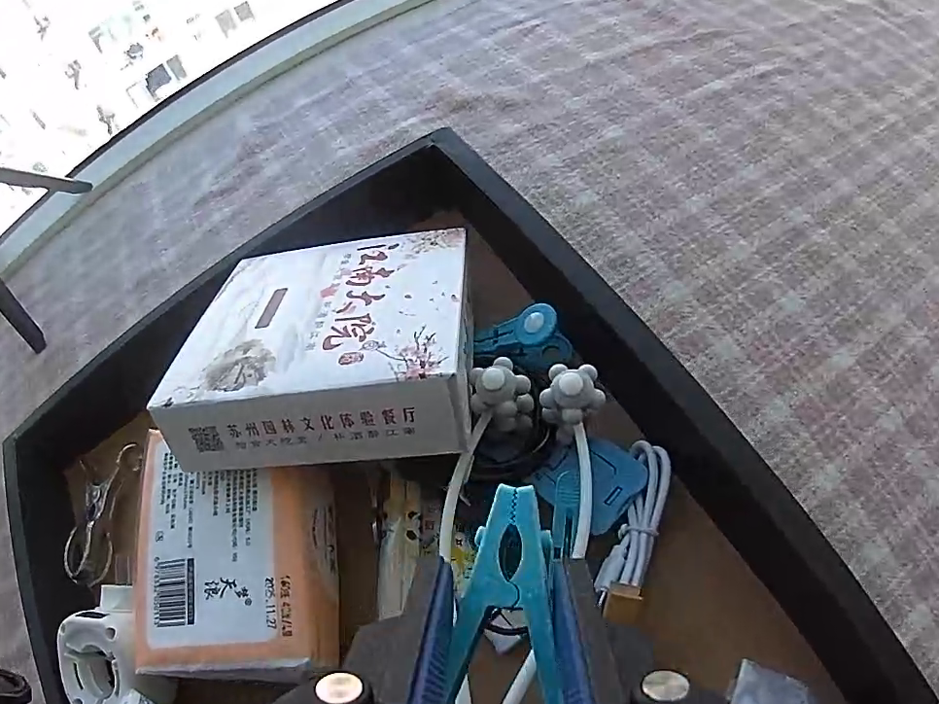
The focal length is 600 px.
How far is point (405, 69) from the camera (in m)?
0.40
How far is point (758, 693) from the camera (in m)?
0.18
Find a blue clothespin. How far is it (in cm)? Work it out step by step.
Position in the image: (529, 338)
Edges: (508, 320), (534, 373)
Apparent size = √((534 − 508)² + (373 − 320)²) = 59 px
True size ≈ 2.6 cm
Depth = focal length × true size / apparent size = 600 × 2.6 / 59 = 26.4 cm
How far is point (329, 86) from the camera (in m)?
0.41
